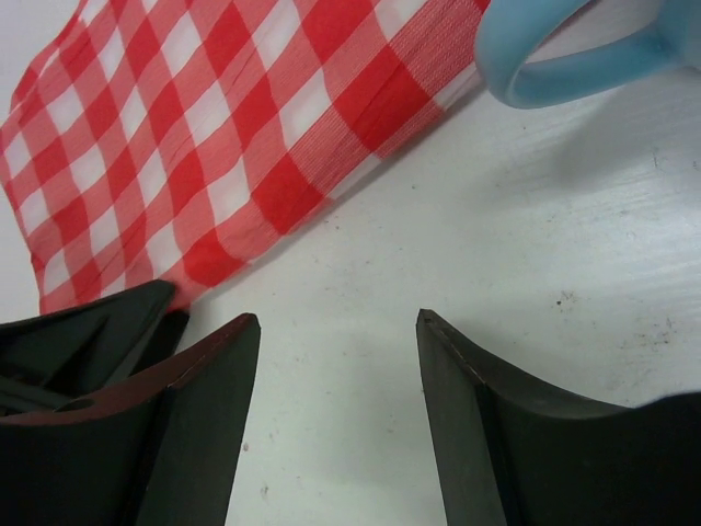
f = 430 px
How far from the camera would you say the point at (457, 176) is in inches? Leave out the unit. 7.1
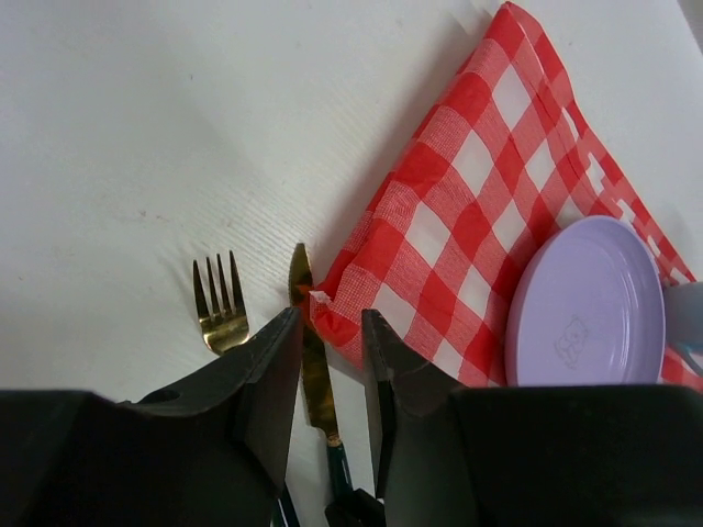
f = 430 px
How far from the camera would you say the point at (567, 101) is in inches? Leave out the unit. 13.1
